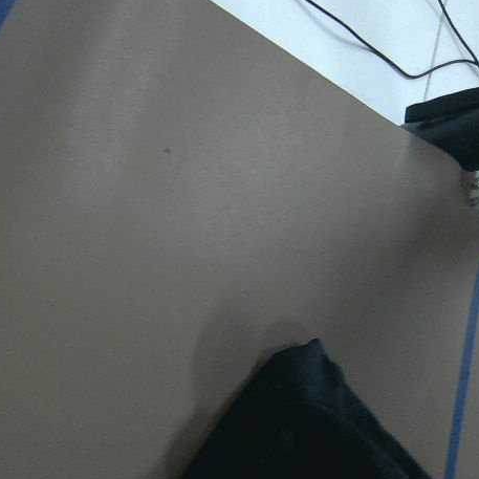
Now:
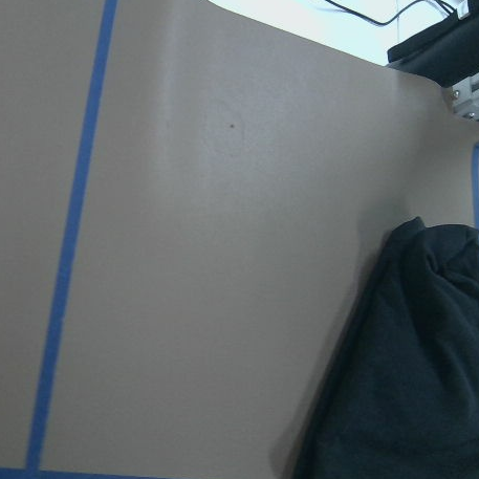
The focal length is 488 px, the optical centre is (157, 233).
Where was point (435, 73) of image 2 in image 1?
[458, 150]
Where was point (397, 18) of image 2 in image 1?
[429, 74]
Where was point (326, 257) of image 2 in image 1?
[251, 362]
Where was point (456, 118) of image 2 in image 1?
[471, 213]
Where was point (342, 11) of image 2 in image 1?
[364, 47]
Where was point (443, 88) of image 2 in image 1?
[464, 171]
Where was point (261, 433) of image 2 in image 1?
out of view
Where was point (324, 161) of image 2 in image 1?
[284, 229]
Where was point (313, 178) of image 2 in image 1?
[263, 249]
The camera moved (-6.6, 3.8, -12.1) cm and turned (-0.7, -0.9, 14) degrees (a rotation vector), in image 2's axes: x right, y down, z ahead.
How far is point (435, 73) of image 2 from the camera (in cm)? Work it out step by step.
In image 1: (458, 150)
Lens distortion: small
Without the rotation = (458, 150) rotated by (0.7, 0.9, -14) degrees = (439, 71)
Parallax in x = 439 - 435 = 4 px, too small to triangulate
Estimated depth ≈ 52.1 cm
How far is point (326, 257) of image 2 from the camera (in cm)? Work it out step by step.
In image 1: (251, 362)
Lens distortion: small
Without the rotation = (251, 362) rotated by (0.7, 0.9, -14) degrees = (286, 329)
Parallax in y = 329 - 257 = 72 px
Pixels from centre = 329 - 233 = 96 px
Depth = (focal length · move down - pixels from centre · move ahead) / parallax = (488 · 3.8 - 96 · (-12.1)) / 72 = (1854.4 - (-1161.6)) / 72 = 3016 / 72 = 41.9 cm
